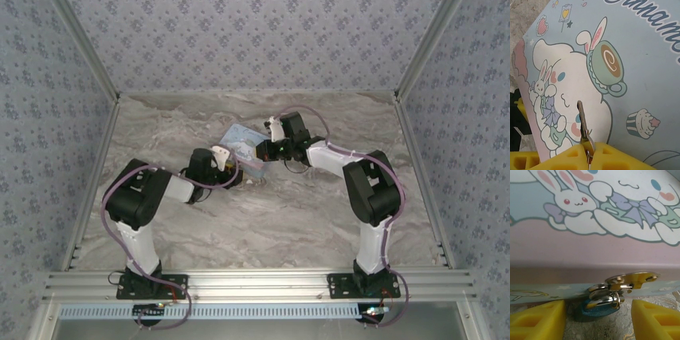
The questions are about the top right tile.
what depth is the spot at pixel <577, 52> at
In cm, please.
12.5 centimeters
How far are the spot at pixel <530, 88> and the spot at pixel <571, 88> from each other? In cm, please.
4.4 centimeters
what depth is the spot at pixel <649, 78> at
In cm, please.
10.0 centimeters
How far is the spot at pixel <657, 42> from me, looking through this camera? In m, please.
0.100 meters
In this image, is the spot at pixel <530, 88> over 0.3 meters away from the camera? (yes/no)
No
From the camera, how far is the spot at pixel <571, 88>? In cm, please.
11.6 centimeters
